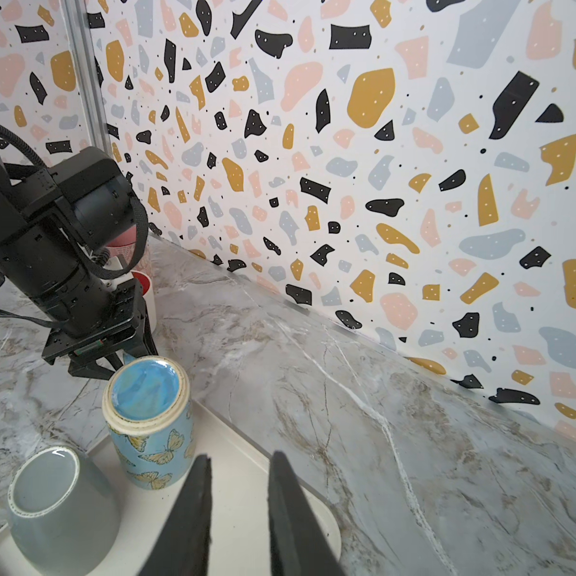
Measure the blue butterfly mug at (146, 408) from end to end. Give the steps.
Physical size ≈ 13.4 cm
Endpoints: (142, 357), (154, 489)
Size in the image = √((154 - 142)² + (489 - 357)²) = 133 px
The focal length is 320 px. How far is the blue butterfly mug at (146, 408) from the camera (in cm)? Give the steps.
Depth = focal length · physical size / size in the image = 320 · 13.4 / 133 = 32.2 cm
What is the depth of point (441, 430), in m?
0.426
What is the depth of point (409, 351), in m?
0.537
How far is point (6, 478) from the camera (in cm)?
35.9
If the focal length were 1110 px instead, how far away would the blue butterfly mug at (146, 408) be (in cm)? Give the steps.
Depth = focal length · physical size / size in the image = 1110 · 13.4 / 133 = 111.8 cm
